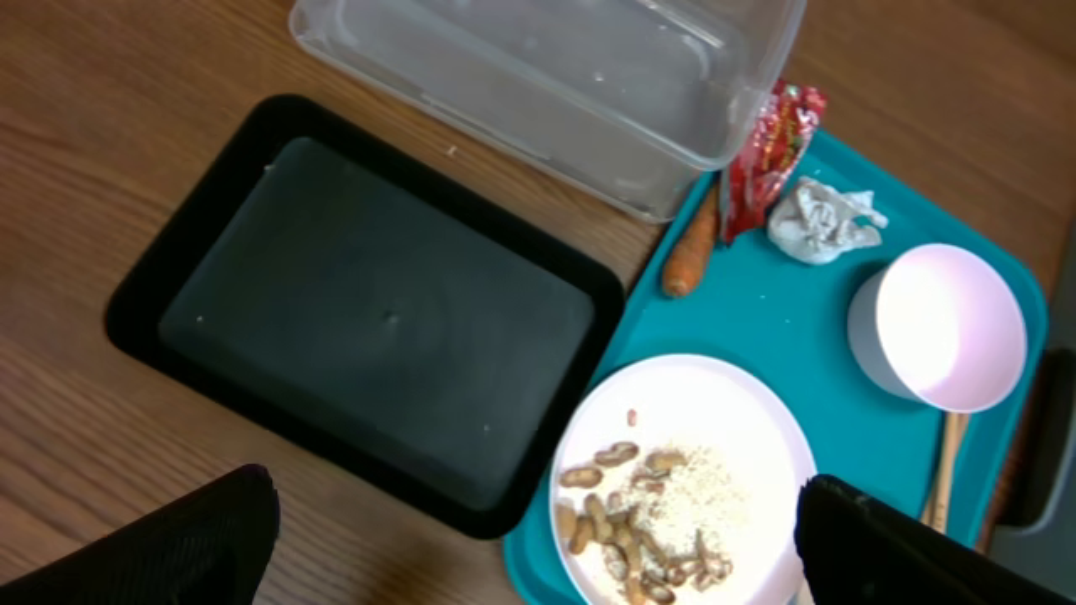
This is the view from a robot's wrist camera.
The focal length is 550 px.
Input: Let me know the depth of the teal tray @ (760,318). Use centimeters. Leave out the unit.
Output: 40.9
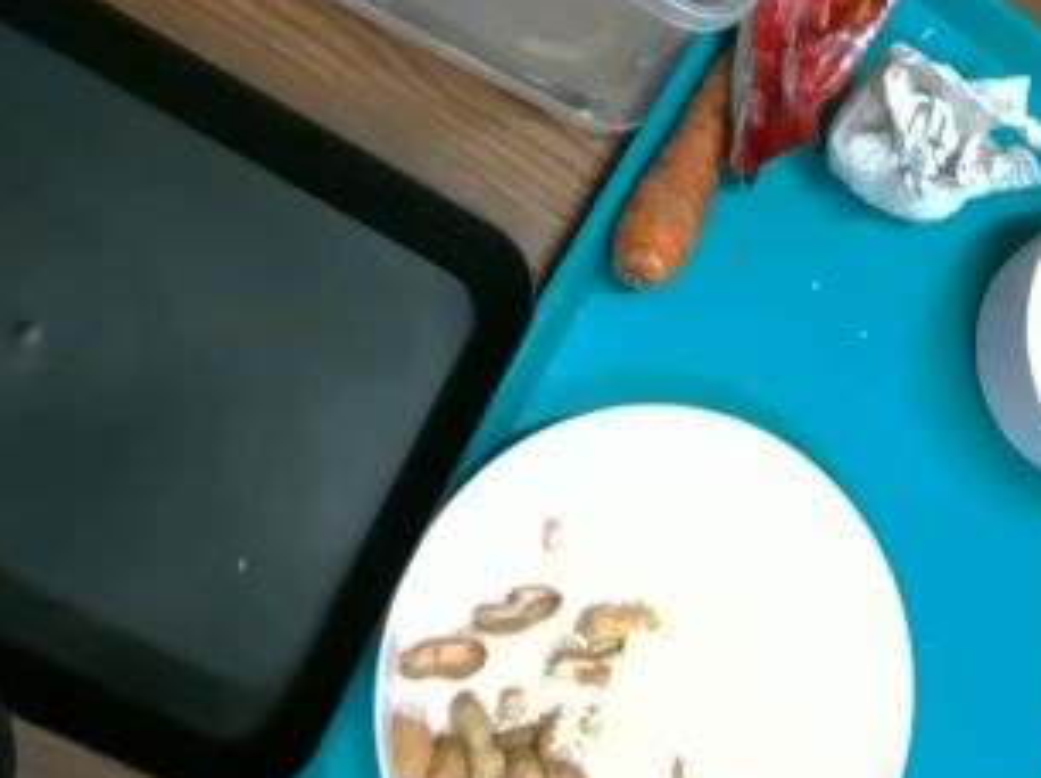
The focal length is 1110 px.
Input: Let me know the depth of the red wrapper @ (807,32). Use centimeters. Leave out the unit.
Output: 40.3
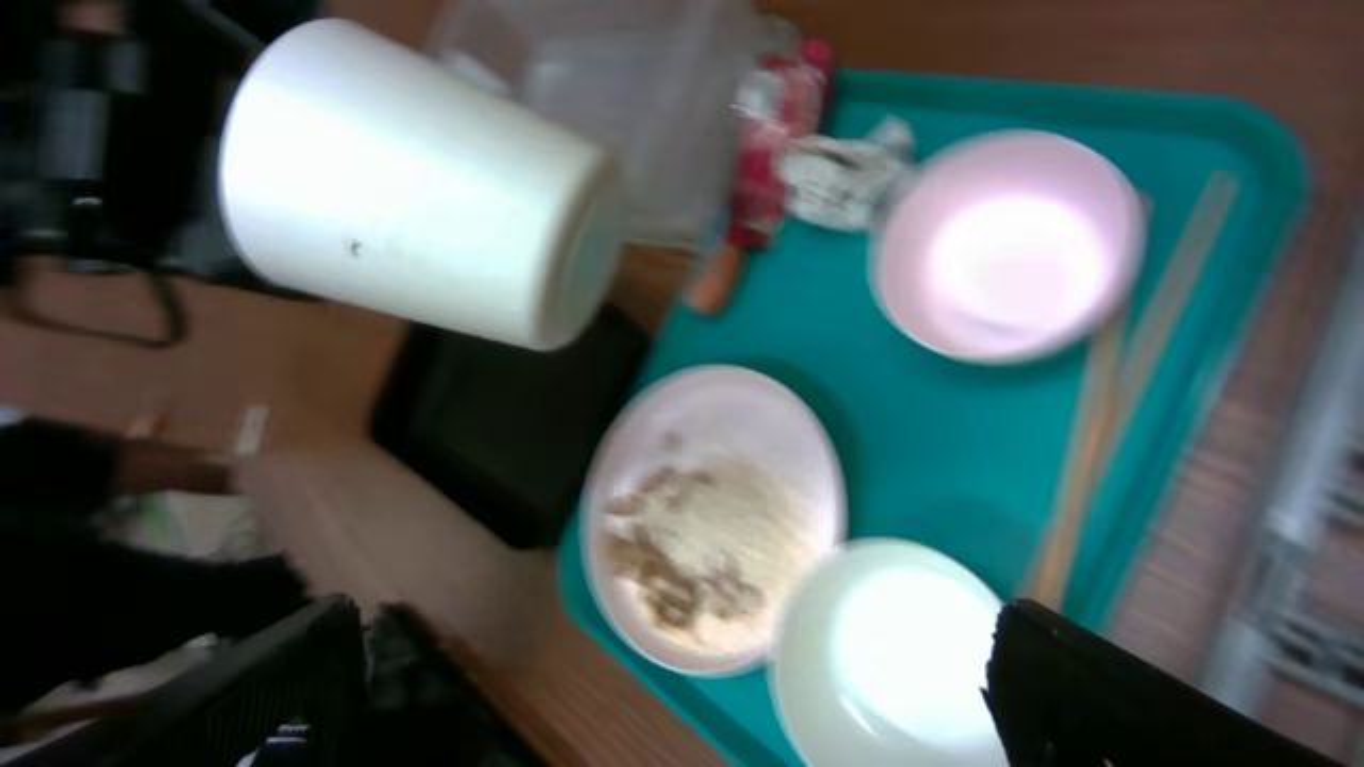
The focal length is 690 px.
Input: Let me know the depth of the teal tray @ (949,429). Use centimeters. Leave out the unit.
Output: 37.1
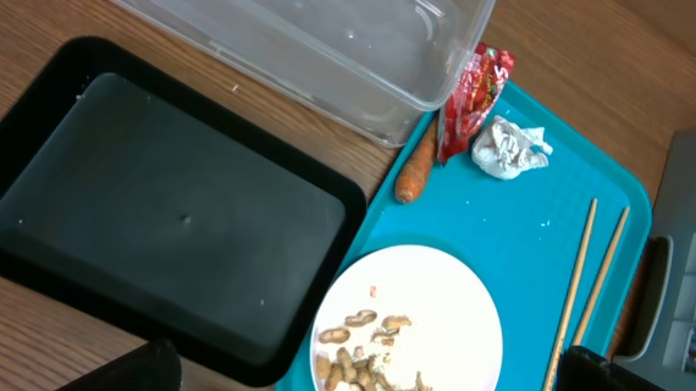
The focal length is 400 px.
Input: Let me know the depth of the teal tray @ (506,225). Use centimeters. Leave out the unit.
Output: 42.7
